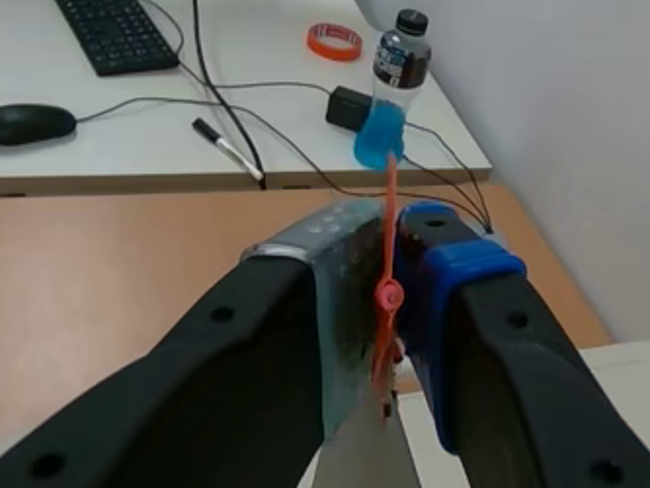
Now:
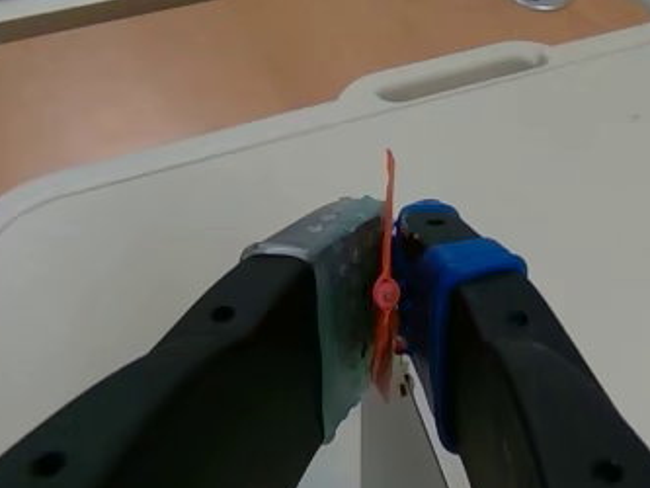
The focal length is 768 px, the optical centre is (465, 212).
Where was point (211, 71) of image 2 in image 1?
[179, 264]
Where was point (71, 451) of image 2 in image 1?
on the gripper
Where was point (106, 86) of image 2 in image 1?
[81, 262]
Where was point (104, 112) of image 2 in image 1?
[74, 287]
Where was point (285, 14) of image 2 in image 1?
[256, 220]
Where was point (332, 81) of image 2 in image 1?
hidden
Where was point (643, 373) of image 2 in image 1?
out of view
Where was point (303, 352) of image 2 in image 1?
on the gripper
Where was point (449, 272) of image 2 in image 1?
on the gripper
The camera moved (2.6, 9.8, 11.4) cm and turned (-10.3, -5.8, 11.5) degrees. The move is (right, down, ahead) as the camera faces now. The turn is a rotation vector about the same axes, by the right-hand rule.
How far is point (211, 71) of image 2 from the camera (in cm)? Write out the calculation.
Same point in image 1: (179, 264)
Lens distortion: small
Without the rotation = (179, 264) rotated by (10.3, 5.8, -11.5) degrees = (267, 174)
Shift in y = 174 − 71 = 103 px
Pixels from centre = 174 − 212 = -38 px
Depth = (focal length × move down − pixels from centre × move ahead) / shift = (768 × 9.8 − (-38) × 11.4) / 103 = (7526.4 − (-433.2)) / 103 = 7959.6 / 103 = 77.3 cm
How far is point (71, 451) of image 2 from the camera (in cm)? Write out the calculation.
Same point in image 1: it moves with the camera, so can't triangulate
Depth ≈ 6.5 cm
